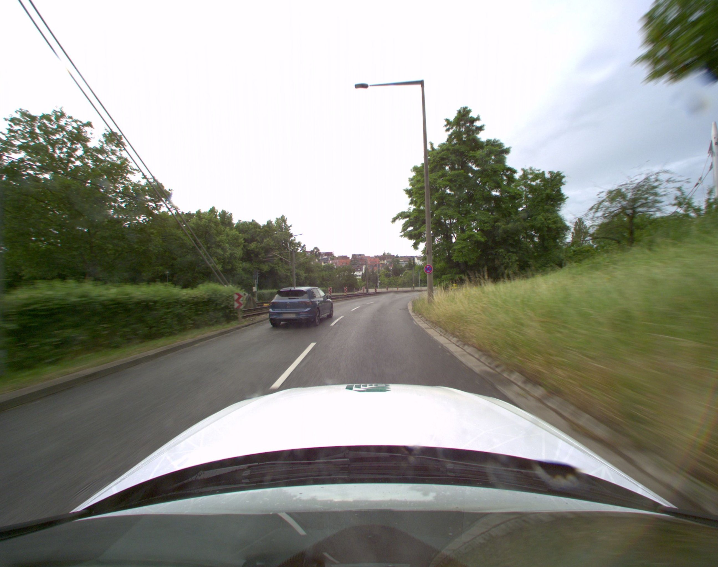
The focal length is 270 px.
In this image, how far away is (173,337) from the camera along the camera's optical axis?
7.20 meters

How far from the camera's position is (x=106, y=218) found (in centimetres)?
2464

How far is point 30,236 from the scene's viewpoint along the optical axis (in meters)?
23.3

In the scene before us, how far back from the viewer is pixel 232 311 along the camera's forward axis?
35.2 feet

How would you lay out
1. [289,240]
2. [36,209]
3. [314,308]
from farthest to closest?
[289,240]
[36,209]
[314,308]

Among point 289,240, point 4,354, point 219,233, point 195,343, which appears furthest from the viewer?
point 289,240

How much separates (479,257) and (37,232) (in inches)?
1652

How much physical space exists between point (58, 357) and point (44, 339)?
46 centimetres

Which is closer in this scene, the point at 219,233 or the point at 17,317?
the point at 17,317

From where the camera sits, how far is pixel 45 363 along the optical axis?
519cm

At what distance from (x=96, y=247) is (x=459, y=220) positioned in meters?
33.2

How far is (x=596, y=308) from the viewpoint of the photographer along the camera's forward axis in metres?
4.46

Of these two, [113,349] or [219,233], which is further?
[219,233]

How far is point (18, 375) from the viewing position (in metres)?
4.31

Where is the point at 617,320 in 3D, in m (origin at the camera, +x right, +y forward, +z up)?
(3.76, 3.98, -0.56)

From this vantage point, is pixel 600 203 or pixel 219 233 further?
pixel 219 233

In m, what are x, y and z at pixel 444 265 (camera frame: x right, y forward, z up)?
(7.39, 24.77, 1.45)

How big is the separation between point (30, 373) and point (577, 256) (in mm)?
28436

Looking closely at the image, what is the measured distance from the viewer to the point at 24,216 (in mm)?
21651

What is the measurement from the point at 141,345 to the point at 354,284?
209 ft

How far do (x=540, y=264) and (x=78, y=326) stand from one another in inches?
1082

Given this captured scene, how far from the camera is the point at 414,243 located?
25.6m

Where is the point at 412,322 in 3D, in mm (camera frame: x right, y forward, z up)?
(1875, 10339, -1564)
